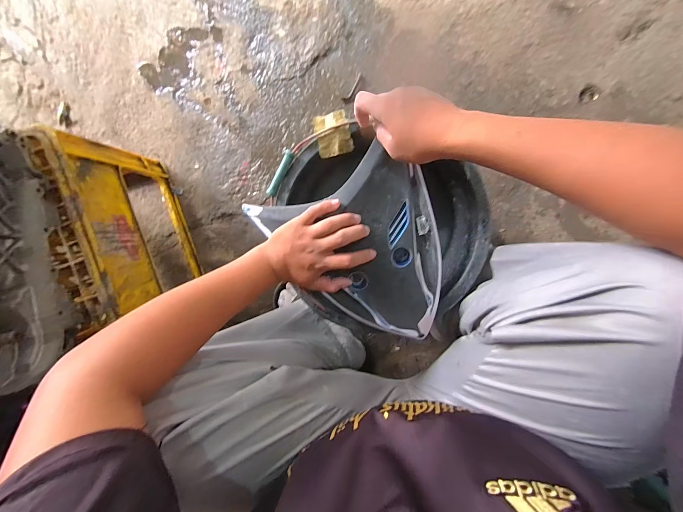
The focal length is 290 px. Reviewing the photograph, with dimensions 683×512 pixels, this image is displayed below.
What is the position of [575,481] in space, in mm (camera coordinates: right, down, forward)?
(156, 150, 195)

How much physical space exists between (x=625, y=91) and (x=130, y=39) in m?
1.14

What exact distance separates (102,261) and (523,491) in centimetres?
64.6

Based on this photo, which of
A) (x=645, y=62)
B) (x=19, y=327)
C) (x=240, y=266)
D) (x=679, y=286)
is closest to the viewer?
(x=679, y=286)

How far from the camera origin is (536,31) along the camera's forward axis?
24.19 inches

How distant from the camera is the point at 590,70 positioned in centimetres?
60.1

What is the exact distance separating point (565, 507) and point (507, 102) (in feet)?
2.31

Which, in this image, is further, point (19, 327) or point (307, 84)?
point (307, 84)

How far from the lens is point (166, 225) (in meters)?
0.78

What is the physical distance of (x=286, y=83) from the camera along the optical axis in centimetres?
69.5

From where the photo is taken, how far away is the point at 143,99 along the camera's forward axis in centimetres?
75.2

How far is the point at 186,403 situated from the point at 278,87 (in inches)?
26.66

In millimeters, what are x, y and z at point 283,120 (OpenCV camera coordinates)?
(-139, -326, 704)

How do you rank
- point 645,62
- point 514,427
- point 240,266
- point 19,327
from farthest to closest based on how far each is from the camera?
point 645,62, point 19,327, point 240,266, point 514,427

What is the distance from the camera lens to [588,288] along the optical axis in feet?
0.81

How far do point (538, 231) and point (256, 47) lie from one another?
0.78 meters

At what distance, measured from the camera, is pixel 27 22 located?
2.477 ft

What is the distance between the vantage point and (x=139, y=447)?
22.7cm

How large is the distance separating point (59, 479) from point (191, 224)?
64.4 cm

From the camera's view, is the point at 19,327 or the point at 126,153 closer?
the point at 19,327

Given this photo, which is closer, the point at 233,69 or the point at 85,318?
the point at 85,318

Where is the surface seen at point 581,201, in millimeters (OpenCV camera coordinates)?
(203, -46, 249)

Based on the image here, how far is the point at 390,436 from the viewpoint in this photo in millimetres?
287
